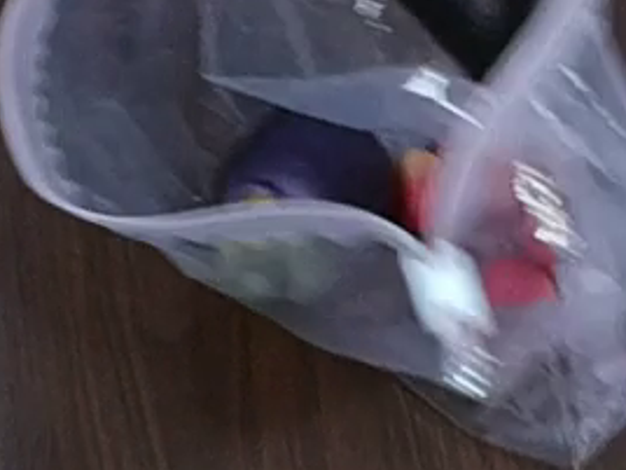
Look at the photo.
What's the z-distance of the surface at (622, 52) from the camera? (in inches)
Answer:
21.2 in
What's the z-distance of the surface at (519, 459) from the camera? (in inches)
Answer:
15.0 in
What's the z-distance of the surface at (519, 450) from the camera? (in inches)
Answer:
14.9 in
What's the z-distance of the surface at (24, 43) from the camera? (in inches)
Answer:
8.0 in
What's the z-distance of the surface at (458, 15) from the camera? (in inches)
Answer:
7.2 in
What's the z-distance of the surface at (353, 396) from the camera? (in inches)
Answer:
14.9 in
